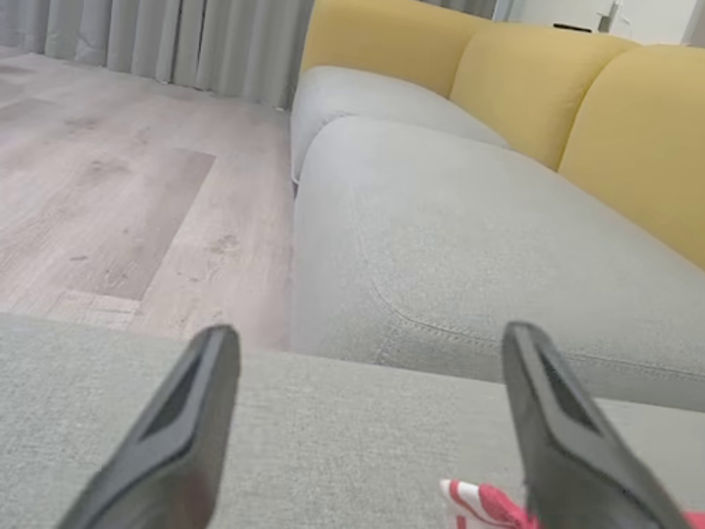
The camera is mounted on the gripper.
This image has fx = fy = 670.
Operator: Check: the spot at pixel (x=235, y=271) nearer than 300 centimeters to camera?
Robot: Yep.
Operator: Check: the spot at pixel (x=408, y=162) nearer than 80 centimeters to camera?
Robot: Nope.
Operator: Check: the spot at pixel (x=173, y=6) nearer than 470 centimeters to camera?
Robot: Yep.
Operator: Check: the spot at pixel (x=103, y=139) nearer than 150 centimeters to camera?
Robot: Nope.
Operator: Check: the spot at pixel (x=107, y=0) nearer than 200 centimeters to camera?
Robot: Nope.
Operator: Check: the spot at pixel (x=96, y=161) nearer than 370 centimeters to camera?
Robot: Yep.
